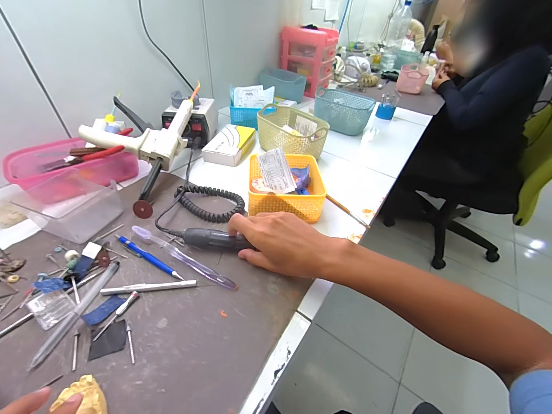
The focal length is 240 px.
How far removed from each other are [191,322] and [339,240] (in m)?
0.205

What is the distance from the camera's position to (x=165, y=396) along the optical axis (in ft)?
0.748

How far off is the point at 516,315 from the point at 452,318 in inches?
2.39

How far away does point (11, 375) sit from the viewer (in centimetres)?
23.1

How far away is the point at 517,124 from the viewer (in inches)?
36.72

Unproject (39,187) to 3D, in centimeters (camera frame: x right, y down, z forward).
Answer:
(-36.8, -3.1, 36.7)

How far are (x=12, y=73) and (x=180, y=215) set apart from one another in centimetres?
34.8

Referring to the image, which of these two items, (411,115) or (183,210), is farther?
(411,115)

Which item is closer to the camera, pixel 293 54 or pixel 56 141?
pixel 56 141

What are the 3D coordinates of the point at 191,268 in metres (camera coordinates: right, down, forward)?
(-0.119, 0.086, 0.332)

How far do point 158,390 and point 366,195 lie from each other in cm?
45.6

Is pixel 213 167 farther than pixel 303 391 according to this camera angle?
No

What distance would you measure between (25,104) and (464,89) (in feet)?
4.560

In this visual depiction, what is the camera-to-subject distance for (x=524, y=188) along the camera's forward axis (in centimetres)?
102.4

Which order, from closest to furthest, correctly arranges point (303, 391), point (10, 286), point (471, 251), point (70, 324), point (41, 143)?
point (70, 324) → point (10, 286) → point (41, 143) → point (303, 391) → point (471, 251)

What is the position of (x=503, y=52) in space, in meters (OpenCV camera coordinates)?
(0.875, -0.595, 0.907)

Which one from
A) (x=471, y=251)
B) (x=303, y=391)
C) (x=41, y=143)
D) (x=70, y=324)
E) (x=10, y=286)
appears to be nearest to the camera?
(x=70, y=324)

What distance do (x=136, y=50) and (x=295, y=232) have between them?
54.7 centimetres

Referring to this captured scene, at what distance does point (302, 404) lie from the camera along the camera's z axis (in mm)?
843

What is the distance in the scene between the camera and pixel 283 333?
0.926 feet

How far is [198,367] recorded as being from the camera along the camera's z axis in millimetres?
245

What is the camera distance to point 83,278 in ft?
1.023

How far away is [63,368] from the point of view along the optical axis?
0.785 feet
